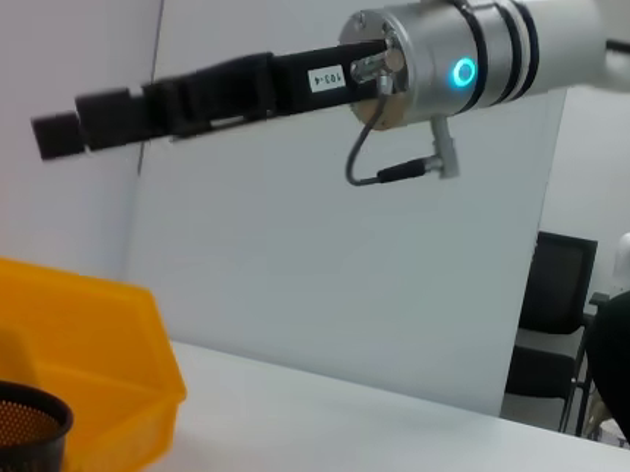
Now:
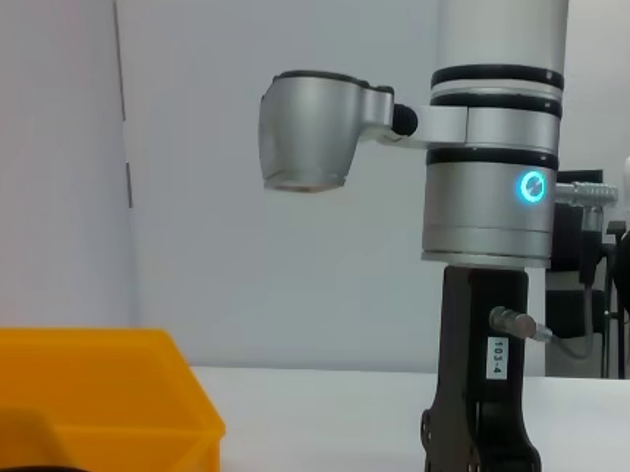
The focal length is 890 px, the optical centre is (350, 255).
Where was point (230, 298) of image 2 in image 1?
[215, 281]
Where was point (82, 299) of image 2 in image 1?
[73, 252]
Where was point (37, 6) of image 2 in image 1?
out of view
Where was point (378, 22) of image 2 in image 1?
hidden
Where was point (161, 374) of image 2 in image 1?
[138, 330]
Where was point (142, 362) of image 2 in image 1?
[122, 315]
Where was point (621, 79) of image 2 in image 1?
out of view
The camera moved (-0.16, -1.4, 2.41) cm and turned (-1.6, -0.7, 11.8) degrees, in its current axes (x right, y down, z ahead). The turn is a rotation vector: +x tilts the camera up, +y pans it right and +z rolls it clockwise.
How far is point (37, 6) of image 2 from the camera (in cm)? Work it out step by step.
Match in image 1: out of view, so can't triangulate
Depth ≈ 73.7 cm
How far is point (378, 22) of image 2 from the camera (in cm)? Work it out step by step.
Match in image 1: hidden, so can't triangulate
Depth ≈ 80.7 cm
